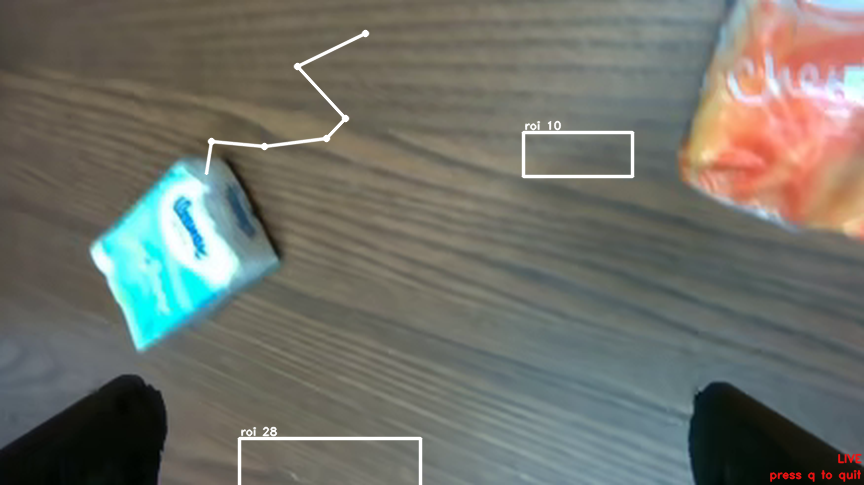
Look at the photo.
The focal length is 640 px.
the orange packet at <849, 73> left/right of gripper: right
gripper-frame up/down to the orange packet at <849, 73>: 3.3 centimetres up
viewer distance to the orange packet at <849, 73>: 14.5 centimetres
